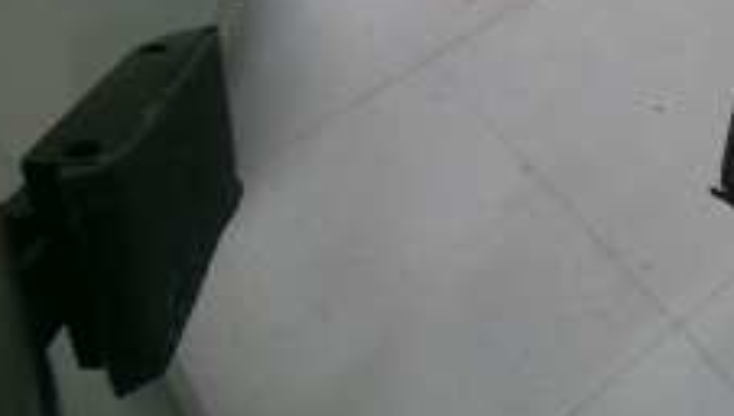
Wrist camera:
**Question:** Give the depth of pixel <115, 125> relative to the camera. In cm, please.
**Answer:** 8.2 cm

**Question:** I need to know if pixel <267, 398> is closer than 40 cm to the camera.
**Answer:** yes

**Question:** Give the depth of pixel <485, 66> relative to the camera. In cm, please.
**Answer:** 18.8 cm

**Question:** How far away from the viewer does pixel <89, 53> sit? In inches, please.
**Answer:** 8.1 in

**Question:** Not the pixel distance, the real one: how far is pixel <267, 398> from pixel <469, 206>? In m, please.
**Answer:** 0.063 m

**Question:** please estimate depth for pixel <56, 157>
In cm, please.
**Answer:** 7.7 cm

